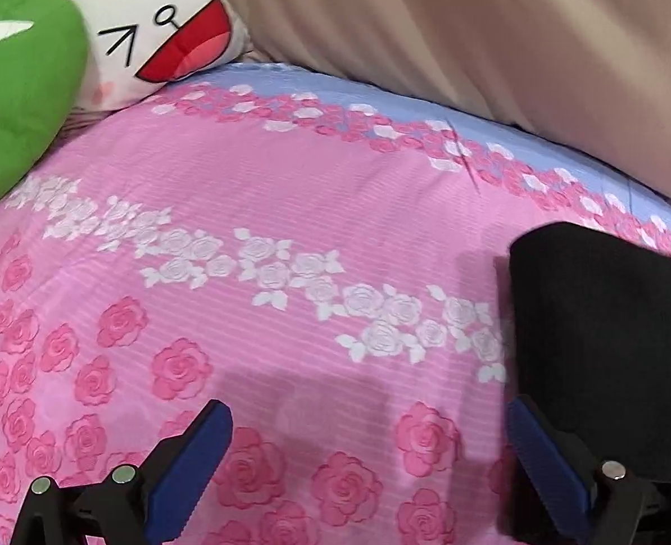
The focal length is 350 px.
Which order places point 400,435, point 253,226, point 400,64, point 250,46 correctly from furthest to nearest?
point 250,46 → point 400,64 → point 253,226 → point 400,435

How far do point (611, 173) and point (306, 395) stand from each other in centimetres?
55.6

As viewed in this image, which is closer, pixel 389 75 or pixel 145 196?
pixel 145 196

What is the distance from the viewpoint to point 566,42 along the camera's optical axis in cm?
27.0

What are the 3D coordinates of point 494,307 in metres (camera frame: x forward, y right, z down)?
(0.219, 0.108, 0.023)

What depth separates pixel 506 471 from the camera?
0.143 meters

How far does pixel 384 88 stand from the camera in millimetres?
494

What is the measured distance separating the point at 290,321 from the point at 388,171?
0.193 meters

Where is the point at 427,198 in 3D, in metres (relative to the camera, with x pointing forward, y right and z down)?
(0.299, 0.081, -0.067)

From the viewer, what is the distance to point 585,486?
0.172 feet

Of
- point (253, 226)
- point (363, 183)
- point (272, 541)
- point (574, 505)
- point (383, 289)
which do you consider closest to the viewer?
point (574, 505)

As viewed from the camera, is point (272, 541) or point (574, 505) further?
point (272, 541)

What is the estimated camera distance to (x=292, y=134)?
36.2 centimetres

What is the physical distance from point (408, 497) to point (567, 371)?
0.102 meters

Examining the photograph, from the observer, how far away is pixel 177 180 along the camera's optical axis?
0.943 ft

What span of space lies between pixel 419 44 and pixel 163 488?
52.3 cm

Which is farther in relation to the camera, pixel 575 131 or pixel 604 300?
pixel 575 131

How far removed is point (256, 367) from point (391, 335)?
0.260 feet

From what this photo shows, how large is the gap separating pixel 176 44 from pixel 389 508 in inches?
23.77

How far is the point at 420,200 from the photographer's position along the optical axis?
29.5cm

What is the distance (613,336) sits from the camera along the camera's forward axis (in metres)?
0.147

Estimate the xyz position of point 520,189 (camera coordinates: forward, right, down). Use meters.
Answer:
(0.338, 0.202, -0.097)

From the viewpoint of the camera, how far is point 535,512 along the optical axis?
111 millimetres
